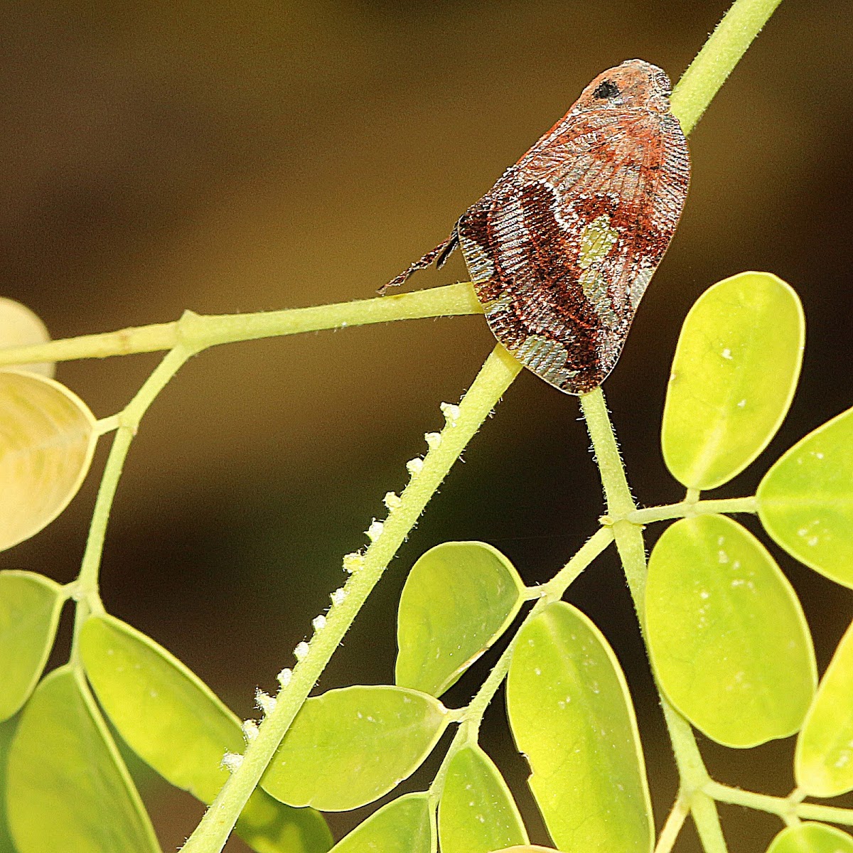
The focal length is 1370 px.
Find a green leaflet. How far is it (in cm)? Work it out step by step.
Position in the image: (728, 632)
Opposite edges: (685, 519), (767, 738)
Size in pixels = sqrt((767 - 685)**2 + (738 - 519)**2) = 234 px
Physical size ~ 1.1 cm
Depth = focal length * physical size / size in pixels = 1370 * 1.1 / 234 = 6.4 cm
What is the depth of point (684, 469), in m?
0.065
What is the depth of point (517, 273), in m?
0.069
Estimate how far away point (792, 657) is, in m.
0.060
